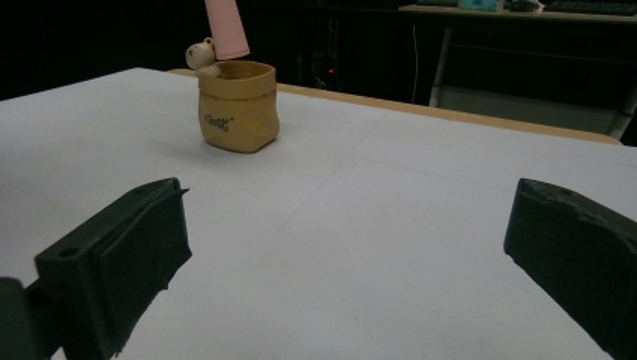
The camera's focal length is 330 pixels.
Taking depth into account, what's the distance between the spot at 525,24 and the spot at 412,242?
roughly 101.9 centimeters
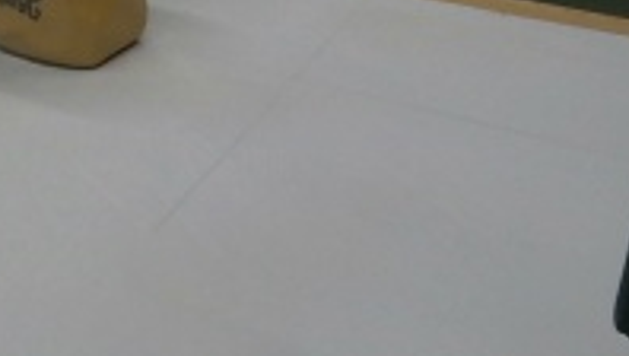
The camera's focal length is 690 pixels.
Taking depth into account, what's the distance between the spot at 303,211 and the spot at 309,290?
roughly 4.0 centimeters
